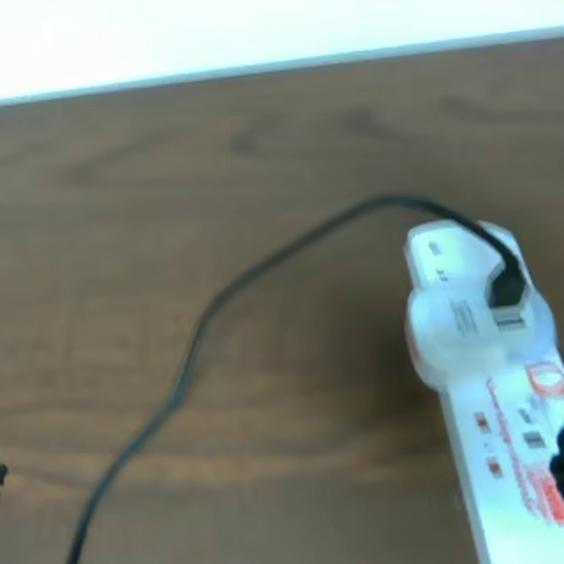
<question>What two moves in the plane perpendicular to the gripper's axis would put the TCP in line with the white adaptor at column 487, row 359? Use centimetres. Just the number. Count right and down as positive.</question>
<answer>+11.2, +8.6</answer>
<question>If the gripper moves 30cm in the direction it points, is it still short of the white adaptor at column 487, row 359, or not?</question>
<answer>No.</answer>
